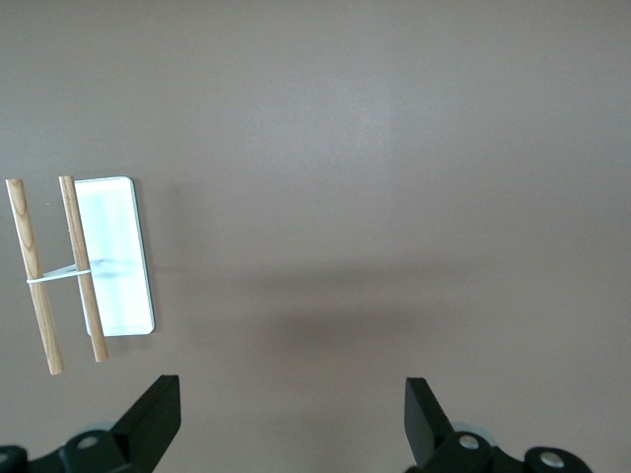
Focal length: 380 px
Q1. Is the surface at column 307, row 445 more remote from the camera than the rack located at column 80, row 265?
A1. Yes

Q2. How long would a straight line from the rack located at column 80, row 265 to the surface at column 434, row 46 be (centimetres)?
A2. 53.3 cm

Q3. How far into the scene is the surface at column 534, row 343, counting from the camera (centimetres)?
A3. 55.8 cm

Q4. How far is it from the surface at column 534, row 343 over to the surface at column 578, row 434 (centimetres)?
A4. 16.3 cm

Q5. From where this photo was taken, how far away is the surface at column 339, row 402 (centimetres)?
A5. 59.2 cm

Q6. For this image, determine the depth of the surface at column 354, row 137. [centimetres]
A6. 52.9 cm

